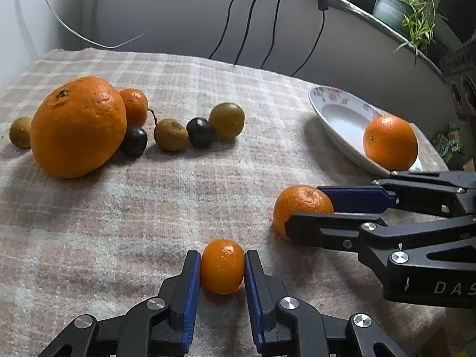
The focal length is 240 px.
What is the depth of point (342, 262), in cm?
15.5
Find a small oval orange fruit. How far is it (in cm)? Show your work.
Pixel: (223, 256)
Edge pixels: (222, 239), (222, 294)
Size in pixels = 294 - 239 = 55 px
Real size ≈ 2.8 cm
Depth = focal length × real size / size in pixels = 240 × 2.8 / 55 = 12.2 cm
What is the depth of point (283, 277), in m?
0.138
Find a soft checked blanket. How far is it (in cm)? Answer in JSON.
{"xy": [21, 250], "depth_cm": 10.4}
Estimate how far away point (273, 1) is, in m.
0.369
